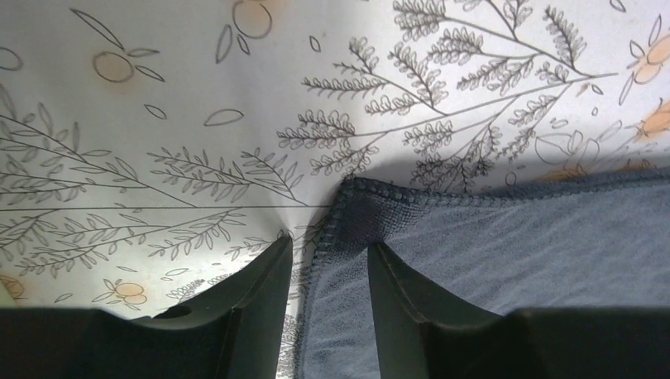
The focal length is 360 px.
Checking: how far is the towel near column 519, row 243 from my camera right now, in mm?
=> The towel near column 519, row 243 sits about 189 millimeters away.
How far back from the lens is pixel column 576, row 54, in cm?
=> It's 11.8 centimeters away.
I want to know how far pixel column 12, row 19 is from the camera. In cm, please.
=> 7.9 centimeters, roughly.
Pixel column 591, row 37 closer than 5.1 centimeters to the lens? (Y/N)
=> N
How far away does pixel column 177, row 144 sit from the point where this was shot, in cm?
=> 10.9 centimeters from the camera.
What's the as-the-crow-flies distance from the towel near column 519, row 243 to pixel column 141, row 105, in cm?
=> About 18.5 centimeters.
